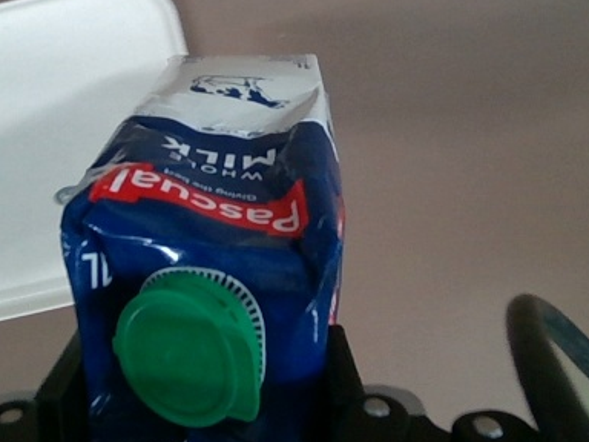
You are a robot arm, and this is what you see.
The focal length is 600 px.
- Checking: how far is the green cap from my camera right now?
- ~12 centimetres.
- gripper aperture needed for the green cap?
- ~3 centimetres.
